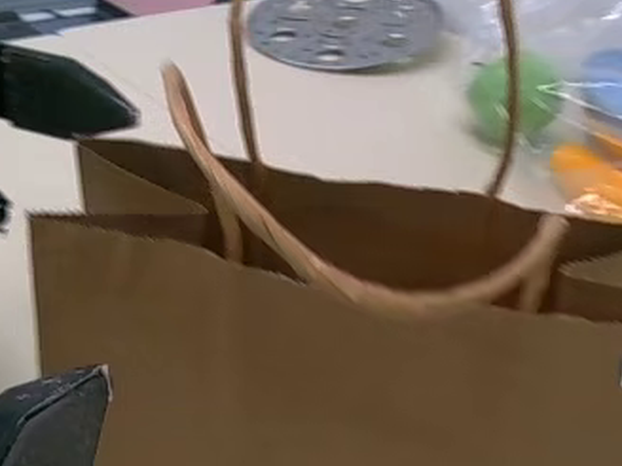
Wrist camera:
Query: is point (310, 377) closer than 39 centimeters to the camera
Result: Yes.
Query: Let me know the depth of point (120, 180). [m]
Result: Around 0.232 meters.
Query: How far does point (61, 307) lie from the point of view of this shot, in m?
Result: Around 0.205 meters.
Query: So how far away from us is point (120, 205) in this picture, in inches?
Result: Around 9.2 inches.
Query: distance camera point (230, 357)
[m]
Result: Around 0.204 meters.
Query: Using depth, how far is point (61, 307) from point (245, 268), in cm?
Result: Around 5.5 centimeters.
